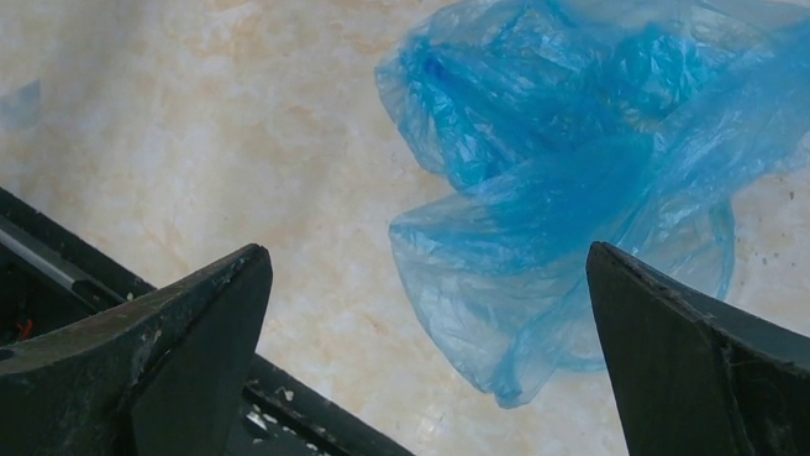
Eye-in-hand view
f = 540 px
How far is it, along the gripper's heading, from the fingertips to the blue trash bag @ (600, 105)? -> 0.163 m
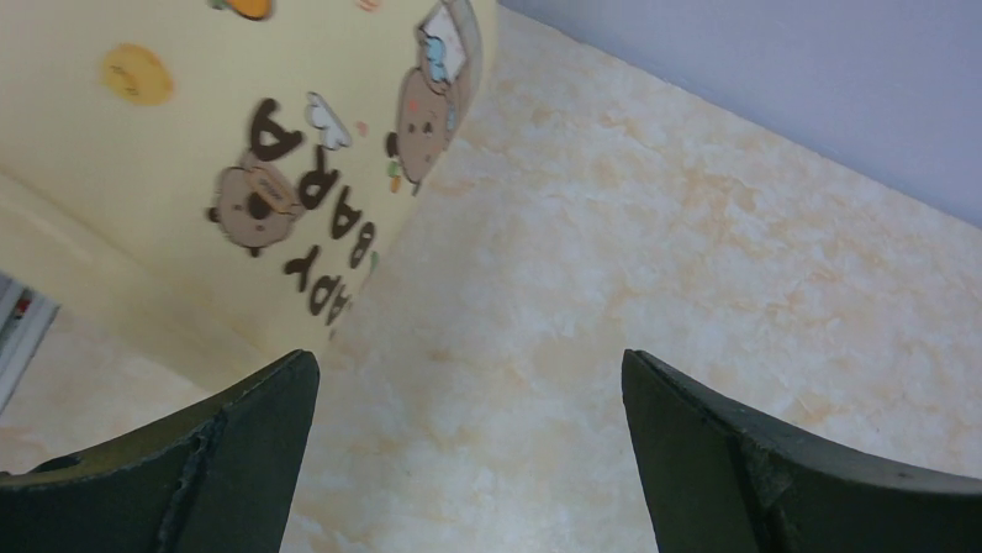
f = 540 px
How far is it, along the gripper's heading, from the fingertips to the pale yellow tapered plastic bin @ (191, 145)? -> 0.059 m
